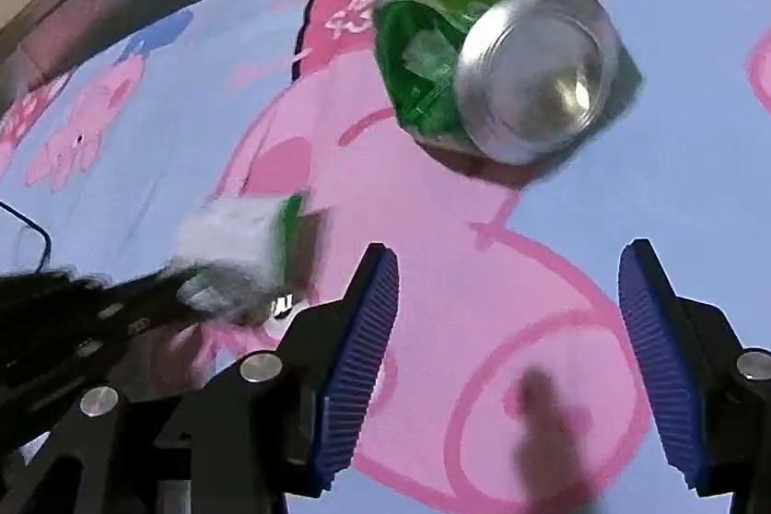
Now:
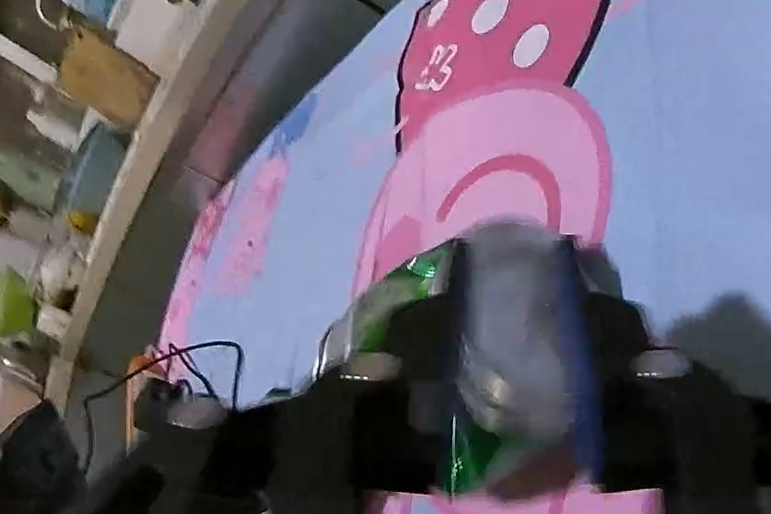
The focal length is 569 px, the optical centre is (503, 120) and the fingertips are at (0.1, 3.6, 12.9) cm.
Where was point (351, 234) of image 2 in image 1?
[217, 146]
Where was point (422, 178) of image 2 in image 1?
[323, 105]
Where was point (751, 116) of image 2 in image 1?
[678, 113]
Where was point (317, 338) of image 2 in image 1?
[156, 239]
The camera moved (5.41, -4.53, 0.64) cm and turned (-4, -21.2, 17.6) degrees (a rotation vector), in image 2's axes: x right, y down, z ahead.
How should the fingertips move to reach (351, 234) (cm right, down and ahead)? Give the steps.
Same point in image 1: (217, 146)
Lens distortion: too large to triangulate
Depth by eye ≈ 33.2 cm
Right of the camera ≈ -9.3 cm
Down from the camera ≈ 7.0 cm
From the fingertips = (right, down, depth) − fingertips = (-9.3, 7.0, 33.2) − (0.1, 3.6, 12.9) = (-9.4, 3.4, 20.3) cm
Would the fingertips close on that exact spot? no
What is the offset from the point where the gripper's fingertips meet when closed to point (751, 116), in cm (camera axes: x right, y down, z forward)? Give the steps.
Same point in image 1: (678, 113)
Lens distortion: large, but it has little effect on this depth
Corrected for the turn = (678, 113) rotated by (4, 21.2, -17.6) degrees = (930, -34)
Shift in x = 930 − 751 = 179 px
Pixels from centre = 930 − 503 = 427 px
Depth = (focal length × move right − pixels from centre × move ahead) ÷ shift = (569 × 5.41 − 427 × 0.64) ÷ 179 = (3078.29 − 273.28) ÷ 179 = 2805.01 ÷ 179 = 15.7 cm
Right of the camera ≈ 7.3 cm
Down from the camera ≈ -0.1 cm
From the fingertips = (right, down, depth) − fingertips = (7.3, -0.1, 15.7) − (0.1, 3.6, 12.9) = (7.2, -3.7, 2.8) cm
Would the fingertips close on that exact spot? no
